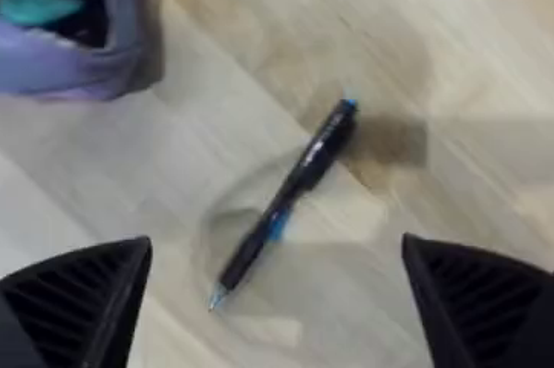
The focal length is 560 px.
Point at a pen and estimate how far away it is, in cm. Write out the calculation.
Position in the image: (286, 208)
Edge pixels: (212, 309), (355, 103)
Size in the image = sqrt((355 - 212)^2 + (309 - 103)^2) = 251 px
Actual size ≈ 14.7 cm
Distance = focal length * actual size / size in the image = 560 * 14.7 / 251 = 32.8 cm
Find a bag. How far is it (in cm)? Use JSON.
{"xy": [3, 9], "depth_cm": 27.7}
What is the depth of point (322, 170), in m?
0.314
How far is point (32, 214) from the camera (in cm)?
34.4
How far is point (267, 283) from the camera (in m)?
0.332
